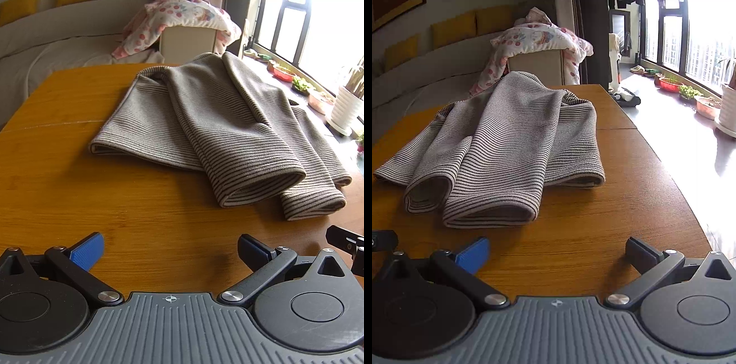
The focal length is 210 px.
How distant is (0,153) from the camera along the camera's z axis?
200 mm

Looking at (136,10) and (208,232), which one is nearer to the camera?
(208,232)

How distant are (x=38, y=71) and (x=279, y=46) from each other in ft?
11.17

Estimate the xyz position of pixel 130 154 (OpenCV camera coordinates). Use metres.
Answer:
(-0.050, -0.027, 0.198)

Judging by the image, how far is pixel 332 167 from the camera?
235 mm

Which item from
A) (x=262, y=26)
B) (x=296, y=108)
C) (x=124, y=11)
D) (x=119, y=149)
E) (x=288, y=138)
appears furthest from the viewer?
(x=262, y=26)

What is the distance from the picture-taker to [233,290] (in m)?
0.07

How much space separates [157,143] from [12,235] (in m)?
0.17

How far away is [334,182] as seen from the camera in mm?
221

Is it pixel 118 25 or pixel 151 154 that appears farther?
pixel 118 25

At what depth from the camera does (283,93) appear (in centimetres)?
32.3

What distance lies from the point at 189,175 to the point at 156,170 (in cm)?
3.4

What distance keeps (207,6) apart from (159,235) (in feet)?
2.98

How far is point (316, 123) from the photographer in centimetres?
35.2

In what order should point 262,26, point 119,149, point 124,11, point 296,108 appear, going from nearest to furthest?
point 119,149 → point 296,108 → point 124,11 → point 262,26

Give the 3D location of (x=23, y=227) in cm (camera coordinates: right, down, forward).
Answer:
(-14.0, 4.0, 14.5)

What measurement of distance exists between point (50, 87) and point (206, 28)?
26.39 inches

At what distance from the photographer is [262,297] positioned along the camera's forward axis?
5.9 centimetres

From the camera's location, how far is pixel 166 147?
220 mm

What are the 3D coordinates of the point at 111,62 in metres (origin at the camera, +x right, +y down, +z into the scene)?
(-0.283, -0.501, 0.737)

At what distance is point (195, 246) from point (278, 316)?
0.11 m

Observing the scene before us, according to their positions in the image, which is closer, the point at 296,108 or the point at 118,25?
the point at 296,108

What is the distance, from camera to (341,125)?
1.46 metres
